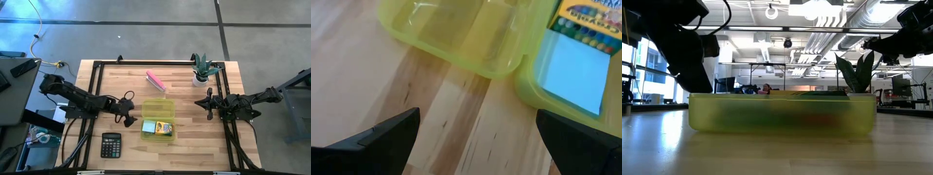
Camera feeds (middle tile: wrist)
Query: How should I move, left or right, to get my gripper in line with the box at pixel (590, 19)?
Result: Right, I think.
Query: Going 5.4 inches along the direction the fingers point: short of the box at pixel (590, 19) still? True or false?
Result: false
